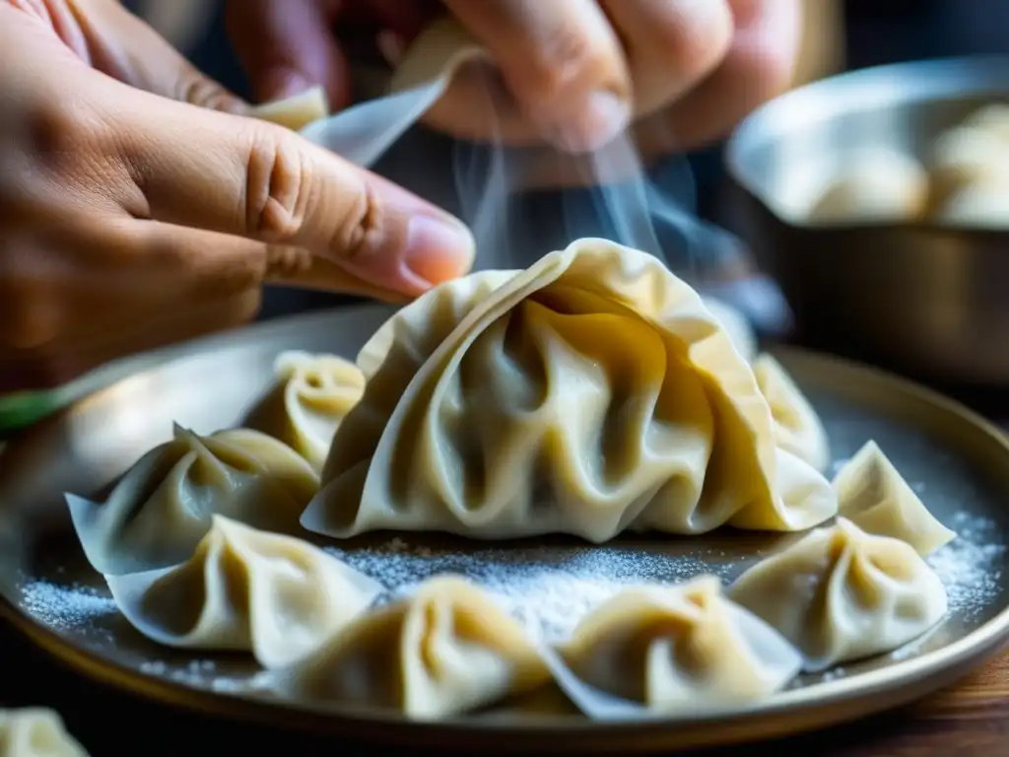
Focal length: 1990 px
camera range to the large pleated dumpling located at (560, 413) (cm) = 35.2
